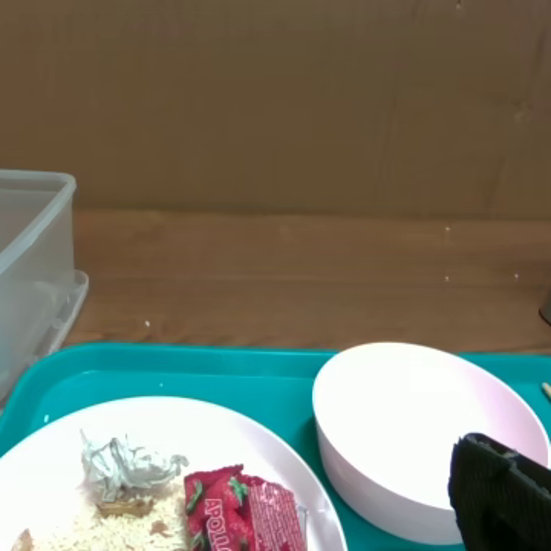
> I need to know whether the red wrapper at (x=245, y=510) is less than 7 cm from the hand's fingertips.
No
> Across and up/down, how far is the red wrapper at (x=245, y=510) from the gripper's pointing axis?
Right by 1.4 cm and down by 12.1 cm
